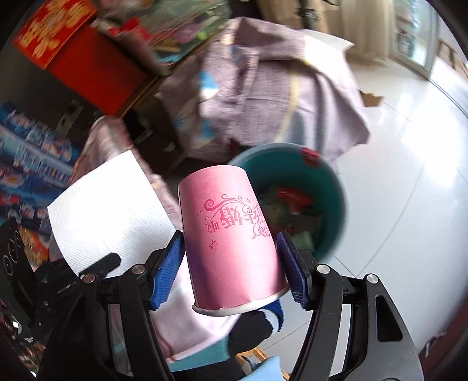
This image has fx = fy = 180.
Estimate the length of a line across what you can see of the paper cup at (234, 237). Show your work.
Real span ≈ 4.9 cm
Opposite edges: (186, 250), (268, 229)
Span in pixels = sqrt((268 - 186)^2 + (250 - 229)^2) = 85 px
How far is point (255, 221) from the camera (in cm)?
10.0
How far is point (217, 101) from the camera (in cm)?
30.1
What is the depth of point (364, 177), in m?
0.577
